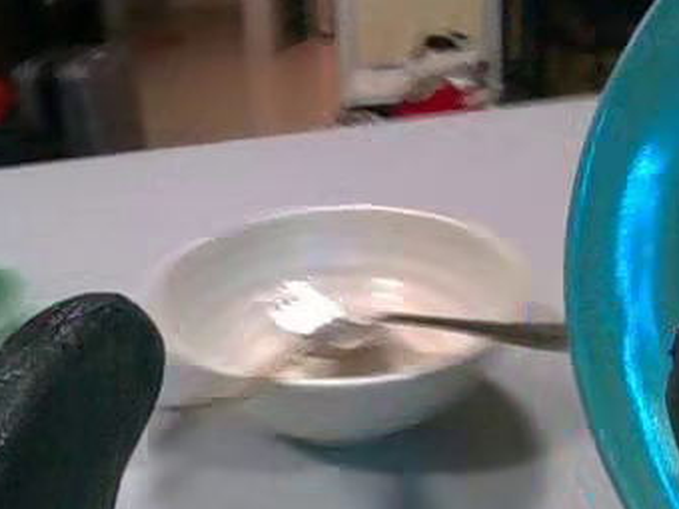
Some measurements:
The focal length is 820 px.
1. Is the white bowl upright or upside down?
upright
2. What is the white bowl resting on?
a pale tabletop
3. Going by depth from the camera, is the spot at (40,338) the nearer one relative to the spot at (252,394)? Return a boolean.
True
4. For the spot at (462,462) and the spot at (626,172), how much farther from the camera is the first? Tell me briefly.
The spot at (462,462) sits 14.7 cm further back.
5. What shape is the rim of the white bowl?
round
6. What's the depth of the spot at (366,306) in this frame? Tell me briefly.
Roughly 39.6 cm.
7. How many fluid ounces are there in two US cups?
16 fluid ounces
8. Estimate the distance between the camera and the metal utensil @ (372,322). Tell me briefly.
Roughly 37.2 cm.
